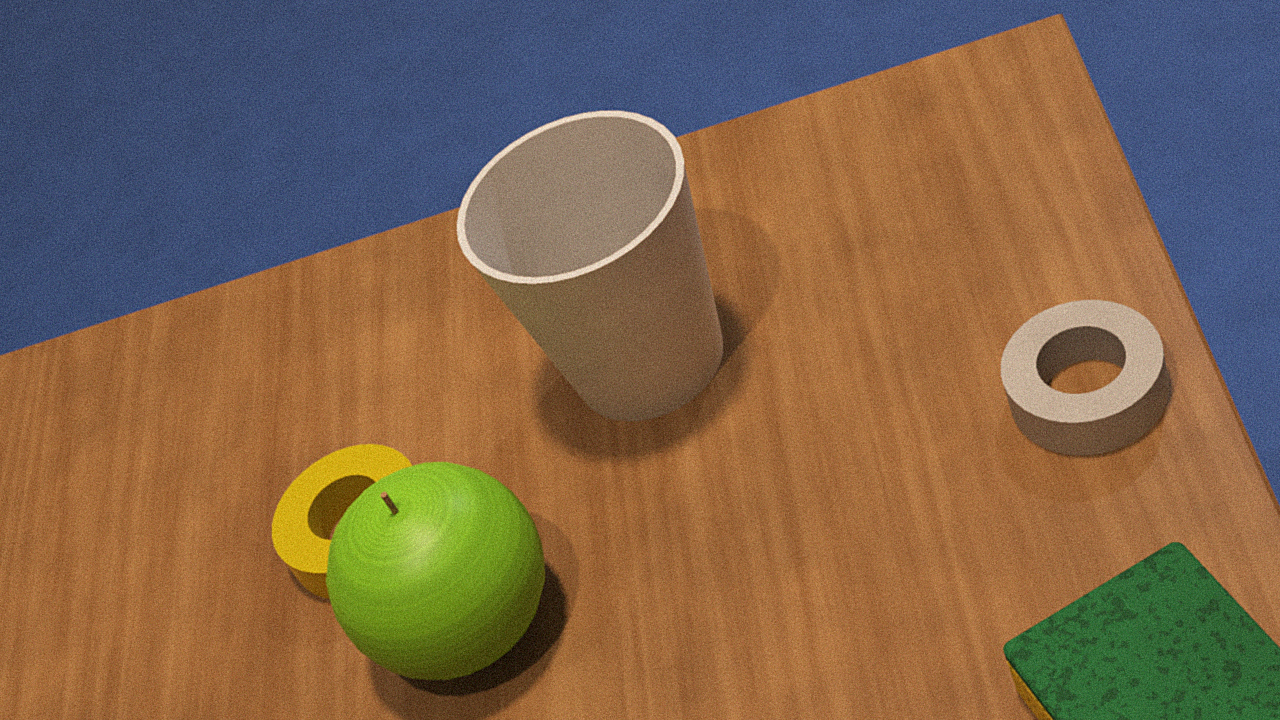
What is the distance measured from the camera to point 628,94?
2.340 m

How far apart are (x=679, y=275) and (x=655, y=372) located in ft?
0.148

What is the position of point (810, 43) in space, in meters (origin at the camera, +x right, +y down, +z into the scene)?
(0.212, -0.393, 2.290)

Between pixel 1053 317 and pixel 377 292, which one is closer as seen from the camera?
pixel 1053 317

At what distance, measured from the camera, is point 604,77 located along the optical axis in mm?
2379

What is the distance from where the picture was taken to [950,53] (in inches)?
32.53

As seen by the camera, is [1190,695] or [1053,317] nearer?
[1190,695]

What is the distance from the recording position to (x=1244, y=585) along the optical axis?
0.606 metres

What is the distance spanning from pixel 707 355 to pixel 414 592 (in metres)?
0.165

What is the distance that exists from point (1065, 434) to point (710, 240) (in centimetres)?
20.2

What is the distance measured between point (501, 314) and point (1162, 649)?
344 millimetres

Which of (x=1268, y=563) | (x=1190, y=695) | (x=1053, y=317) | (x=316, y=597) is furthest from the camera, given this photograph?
(x=316, y=597)

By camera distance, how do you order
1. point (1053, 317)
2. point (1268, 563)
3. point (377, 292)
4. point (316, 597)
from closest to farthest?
point (1268, 563)
point (1053, 317)
point (316, 597)
point (377, 292)

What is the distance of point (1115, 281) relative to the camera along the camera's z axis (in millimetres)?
708

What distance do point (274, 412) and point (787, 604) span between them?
0.272 metres

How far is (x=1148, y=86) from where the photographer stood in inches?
80.70

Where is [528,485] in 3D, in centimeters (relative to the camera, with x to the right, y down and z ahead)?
(-4.5, 5.0, 73.7)

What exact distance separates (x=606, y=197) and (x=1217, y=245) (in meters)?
1.276

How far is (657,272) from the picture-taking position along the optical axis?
0.678 m

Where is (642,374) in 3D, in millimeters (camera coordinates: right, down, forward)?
(1, 6, 714)

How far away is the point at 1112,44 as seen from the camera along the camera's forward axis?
6.933 ft

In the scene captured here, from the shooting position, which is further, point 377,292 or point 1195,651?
point 377,292

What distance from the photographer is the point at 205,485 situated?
0.797 meters
